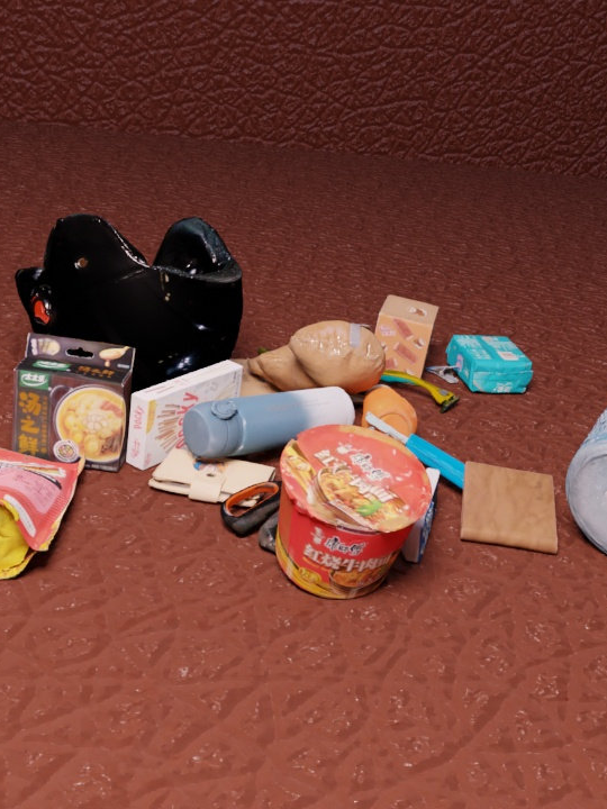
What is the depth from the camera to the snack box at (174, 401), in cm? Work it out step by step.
Opposite edges: (125, 457), (241, 365)
Real size across the view ≈ 16.5 cm
Apparent size = √((241 − 125)² + (457 − 365)²) = 148 px
Focal length ≈ 1030 px
Depth = focal length × real size ÷ apparent size = 1030 × 16.5 ÷ 148 = 114.8 cm
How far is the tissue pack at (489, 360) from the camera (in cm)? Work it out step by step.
Opposite edges: (447, 362), (531, 362)
Real size across the view ≈ 12.2 cm
Apparent size = 531 − 447 = 84 px
Depth = focal length × real size ÷ apparent size = 1030 × 12.2 ÷ 84 = 149.6 cm
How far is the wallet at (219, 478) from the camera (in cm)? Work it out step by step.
Opposite edges: (164, 458), (272, 479)
Real size across the view ≈ 11.5 cm
Apparent size = √((272 − 164)² + (479 − 458)²) = 110 px
Depth = focal length × real size ÷ apparent size = 1030 × 11.5 ÷ 110 = 107.7 cm
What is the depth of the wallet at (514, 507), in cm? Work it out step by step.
Opposite edges: (461, 507), (555, 507)
Real size across the view ≈ 10.0 cm
Apparent size = 555 − 461 = 94 px
Depth = focal length × real size ÷ apparent size = 1030 × 10.0 ÷ 94 = 109.6 cm
